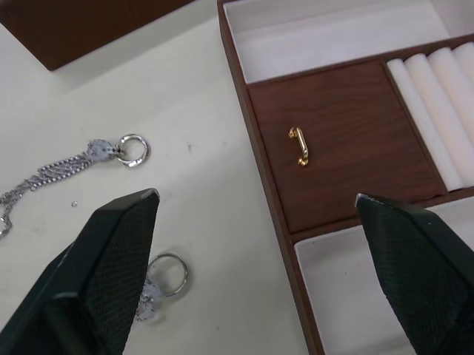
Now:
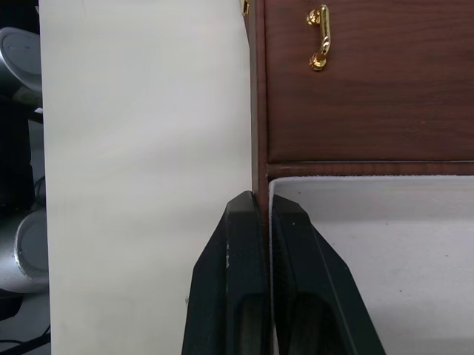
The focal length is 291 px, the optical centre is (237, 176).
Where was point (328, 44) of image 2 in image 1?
moved
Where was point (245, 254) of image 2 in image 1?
on the gripper
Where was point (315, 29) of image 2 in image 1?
moved
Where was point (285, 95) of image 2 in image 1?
moved
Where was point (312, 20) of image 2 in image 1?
moved
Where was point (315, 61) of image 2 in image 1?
moved
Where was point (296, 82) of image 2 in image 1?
moved
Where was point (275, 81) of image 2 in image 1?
moved
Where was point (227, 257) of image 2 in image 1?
on the gripper
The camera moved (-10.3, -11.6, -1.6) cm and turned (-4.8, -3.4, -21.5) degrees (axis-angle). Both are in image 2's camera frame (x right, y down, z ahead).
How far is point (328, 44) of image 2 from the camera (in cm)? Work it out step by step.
Same point in image 1: it moved, so can't triangulate
Estimated depth ~ 8.5 cm
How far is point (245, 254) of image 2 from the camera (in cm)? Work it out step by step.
Same point in image 1: it moves with the camera, so can't triangulate
Estimated depth ~ 6.3 cm
